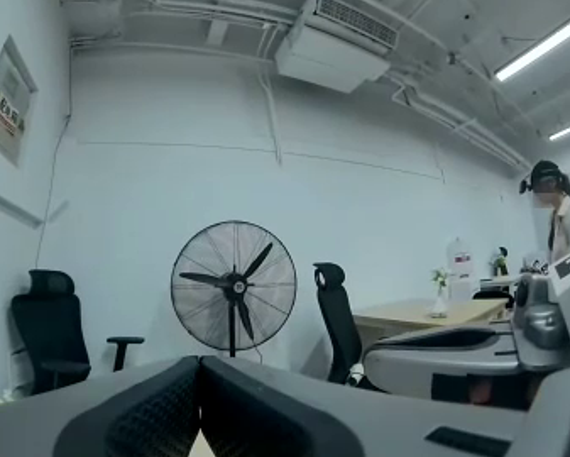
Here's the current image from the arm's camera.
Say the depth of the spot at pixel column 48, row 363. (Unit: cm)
68.2 centimeters
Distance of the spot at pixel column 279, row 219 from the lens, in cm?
216.4 centimeters
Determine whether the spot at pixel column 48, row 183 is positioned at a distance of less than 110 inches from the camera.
yes
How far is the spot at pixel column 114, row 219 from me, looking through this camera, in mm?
1482 millimeters
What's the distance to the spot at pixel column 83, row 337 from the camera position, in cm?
123.0 centimeters
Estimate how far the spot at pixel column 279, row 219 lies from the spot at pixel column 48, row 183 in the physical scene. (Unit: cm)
179.4 centimeters
